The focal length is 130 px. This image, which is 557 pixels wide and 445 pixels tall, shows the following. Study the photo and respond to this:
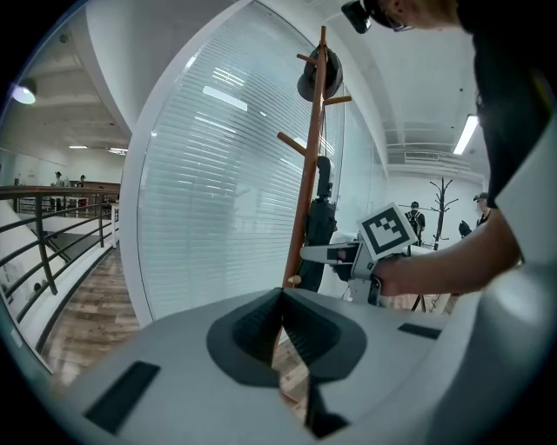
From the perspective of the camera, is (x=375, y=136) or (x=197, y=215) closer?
(x=197, y=215)

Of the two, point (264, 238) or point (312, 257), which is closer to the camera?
point (312, 257)

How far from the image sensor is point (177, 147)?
11.30 inches

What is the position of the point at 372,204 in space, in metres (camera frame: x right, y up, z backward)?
(1.479, 0.282, -1.813)

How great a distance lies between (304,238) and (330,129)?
891mm

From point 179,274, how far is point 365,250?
497mm

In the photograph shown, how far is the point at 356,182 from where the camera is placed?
3.886 ft

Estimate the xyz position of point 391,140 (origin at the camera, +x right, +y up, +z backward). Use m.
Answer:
(2.881, 2.123, -2.436)

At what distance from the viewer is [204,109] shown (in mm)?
304

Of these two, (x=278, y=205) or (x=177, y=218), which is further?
(x=278, y=205)

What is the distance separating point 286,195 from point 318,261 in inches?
16.60

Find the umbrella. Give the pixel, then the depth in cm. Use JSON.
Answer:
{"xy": [319, 222], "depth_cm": 26.0}

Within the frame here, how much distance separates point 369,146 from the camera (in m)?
1.417

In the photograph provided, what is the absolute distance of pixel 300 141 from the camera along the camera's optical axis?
1.988ft

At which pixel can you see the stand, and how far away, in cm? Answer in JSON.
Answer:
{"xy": [306, 192], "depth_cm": 29.5}

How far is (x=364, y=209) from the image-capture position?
1503 mm

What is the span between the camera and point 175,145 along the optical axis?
28.1cm

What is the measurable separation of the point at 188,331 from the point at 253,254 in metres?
0.499

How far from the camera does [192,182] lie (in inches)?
13.32
